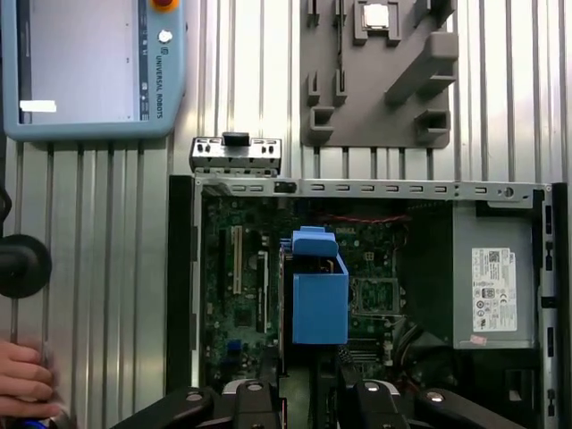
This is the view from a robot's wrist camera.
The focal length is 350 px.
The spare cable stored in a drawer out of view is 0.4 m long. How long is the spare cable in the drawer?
The spare cable in the drawer is 0.4 m long.
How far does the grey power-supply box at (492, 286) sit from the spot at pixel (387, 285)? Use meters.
0.149 meters
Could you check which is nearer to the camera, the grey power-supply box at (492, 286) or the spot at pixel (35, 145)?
the grey power-supply box at (492, 286)
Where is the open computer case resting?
The open computer case is resting on the ridged metal table.
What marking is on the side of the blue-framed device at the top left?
The words UNIVERSAL ROBOTS
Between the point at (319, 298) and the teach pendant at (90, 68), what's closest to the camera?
the point at (319, 298)
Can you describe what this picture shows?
A view from above shows a robot gripper over an open desktop computer with a green circuit board and a blue part inside, with a blue-framed control tablet, a grey fixture and part of a person's hand nearby.
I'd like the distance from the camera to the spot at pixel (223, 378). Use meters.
0.442 meters
